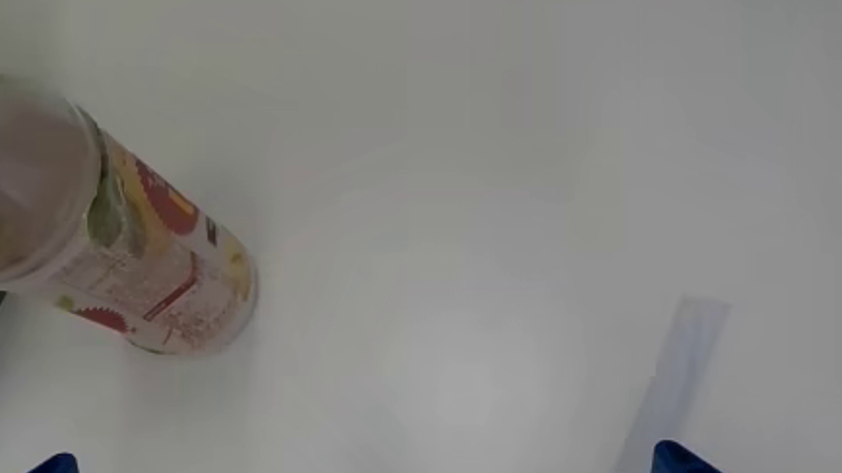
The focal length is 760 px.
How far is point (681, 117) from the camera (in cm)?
34.5
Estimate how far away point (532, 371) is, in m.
0.329
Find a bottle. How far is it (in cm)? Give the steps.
Pixel: (96, 235)
Edges: (42, 299), (102, 131)
Size in pixels = √((102 − 42)² + (299 − 131)²) = 178 px
Actual size ≈ 5.9 cm
Depth = focal length × actual size ÷ size in pixels = 760 × 5.9 ÷ 178 = 25.2 cm
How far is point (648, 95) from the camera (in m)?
0.351
